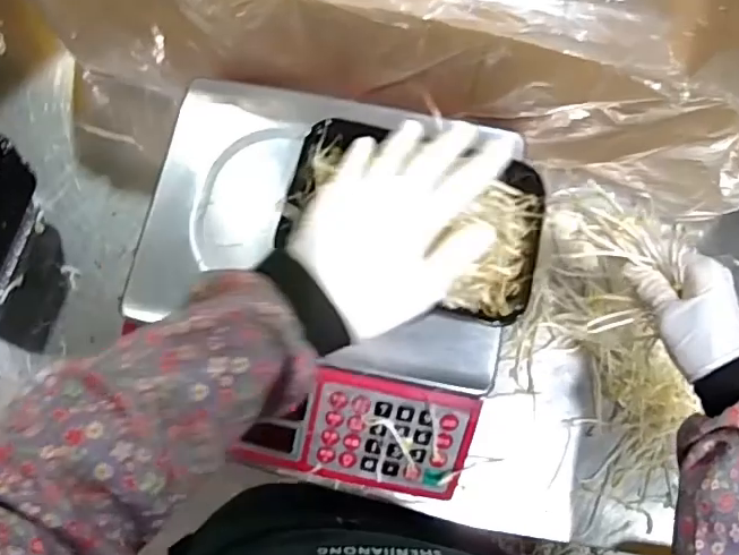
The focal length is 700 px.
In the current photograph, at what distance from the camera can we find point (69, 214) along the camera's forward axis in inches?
25.80

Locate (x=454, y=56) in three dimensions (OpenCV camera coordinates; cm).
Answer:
(7.0, -16.9, 52.2)

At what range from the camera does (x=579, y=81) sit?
1.653ft

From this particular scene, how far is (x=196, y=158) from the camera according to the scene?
1.870 feet

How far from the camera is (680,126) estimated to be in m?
0.524

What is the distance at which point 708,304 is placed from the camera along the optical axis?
427 mm

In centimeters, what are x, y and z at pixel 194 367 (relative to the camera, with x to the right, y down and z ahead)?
(-8.7, 4.6, 34.1)

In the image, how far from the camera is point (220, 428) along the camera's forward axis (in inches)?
13.89

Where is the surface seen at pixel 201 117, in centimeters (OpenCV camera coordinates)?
(-14.3, -13.8, 57.6)

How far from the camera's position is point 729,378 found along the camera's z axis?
1.389 ft

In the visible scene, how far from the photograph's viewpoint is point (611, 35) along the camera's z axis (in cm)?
70.2

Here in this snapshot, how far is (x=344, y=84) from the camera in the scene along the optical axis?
1.933 feet

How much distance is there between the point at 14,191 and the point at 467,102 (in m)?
0.422
